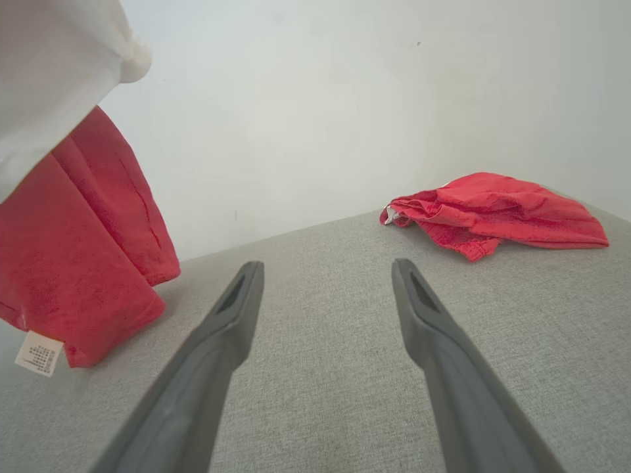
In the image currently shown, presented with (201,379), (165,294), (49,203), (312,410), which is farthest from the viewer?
(165,294)

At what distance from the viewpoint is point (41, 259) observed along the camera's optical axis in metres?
0.25

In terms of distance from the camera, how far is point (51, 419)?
250mm

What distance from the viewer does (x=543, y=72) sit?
21.88 inches

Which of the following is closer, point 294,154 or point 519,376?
point 519,376

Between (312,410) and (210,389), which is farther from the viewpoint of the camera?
(312,410)

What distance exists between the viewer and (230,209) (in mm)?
631

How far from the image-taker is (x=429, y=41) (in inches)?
21.17

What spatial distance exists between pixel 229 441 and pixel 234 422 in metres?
0.01

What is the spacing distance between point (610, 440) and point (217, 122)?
2.012 feet

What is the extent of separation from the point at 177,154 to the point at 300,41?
0.28 meters

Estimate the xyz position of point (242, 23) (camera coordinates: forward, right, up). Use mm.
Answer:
(525, -110, 328)

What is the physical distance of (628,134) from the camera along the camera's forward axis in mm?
595

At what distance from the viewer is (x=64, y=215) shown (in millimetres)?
256

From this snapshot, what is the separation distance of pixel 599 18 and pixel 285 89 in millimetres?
556

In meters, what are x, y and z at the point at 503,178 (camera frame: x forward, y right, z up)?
(0.384, 0.231, 0.072)

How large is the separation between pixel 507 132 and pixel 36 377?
29.94 inches

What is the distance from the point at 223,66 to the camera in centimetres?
54.5

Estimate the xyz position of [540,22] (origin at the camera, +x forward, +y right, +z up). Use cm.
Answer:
(52.8, 37.9, 36.3)

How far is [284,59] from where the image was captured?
54.4 centimetres

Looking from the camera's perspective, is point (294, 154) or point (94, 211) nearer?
point (94, 211)

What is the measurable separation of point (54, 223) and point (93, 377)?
0.14 m

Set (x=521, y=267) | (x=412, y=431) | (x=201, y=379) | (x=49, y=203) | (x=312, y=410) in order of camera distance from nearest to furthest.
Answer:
(x=201, y=379), (x=412, y=431), (x=312, y=410), (x=49, y=203), (x=521, y=267)
